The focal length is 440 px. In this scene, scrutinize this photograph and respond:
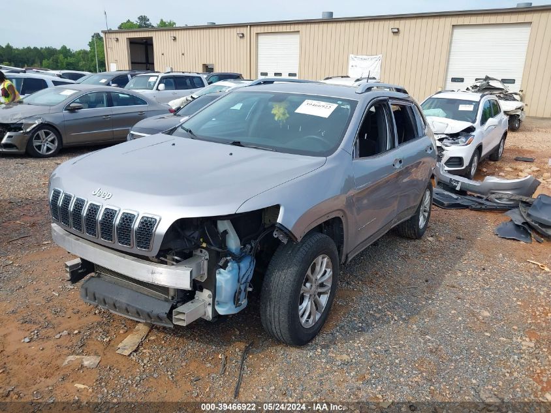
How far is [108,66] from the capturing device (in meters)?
34.0

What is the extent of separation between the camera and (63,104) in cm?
961

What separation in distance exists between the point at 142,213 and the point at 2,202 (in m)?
4.76

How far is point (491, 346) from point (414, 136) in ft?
8.29

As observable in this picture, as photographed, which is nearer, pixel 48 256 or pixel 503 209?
pixel 48 256

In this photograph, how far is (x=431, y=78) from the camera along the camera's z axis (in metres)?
22.2

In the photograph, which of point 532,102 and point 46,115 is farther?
point 532,102

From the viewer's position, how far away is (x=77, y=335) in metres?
3.27

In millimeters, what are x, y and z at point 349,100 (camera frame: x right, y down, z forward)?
(686, -985, 4109)

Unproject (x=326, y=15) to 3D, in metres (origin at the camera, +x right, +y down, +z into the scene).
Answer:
(2.92, -11.04, 25.62)

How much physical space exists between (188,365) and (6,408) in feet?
3.53

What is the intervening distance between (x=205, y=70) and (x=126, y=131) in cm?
2042

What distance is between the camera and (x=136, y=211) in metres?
2.64

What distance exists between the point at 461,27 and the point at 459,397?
72.7 feet

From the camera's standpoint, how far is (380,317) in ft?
12.5

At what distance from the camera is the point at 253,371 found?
9.89 feet

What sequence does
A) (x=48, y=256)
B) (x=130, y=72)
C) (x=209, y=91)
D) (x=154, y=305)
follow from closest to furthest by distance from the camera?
(x=154, y=305) → (x=48, y=256) → (x=209, y=91) → (x=130, y=72)

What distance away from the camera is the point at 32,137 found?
917 centimetres

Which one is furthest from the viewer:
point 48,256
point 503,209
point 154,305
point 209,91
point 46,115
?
point 209,91

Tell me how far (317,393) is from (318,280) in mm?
811

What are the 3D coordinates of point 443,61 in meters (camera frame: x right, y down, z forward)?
(8.21, -7.07, 21.67)

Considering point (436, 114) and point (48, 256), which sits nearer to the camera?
point (48, 256)

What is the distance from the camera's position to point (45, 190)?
6936 millimetres
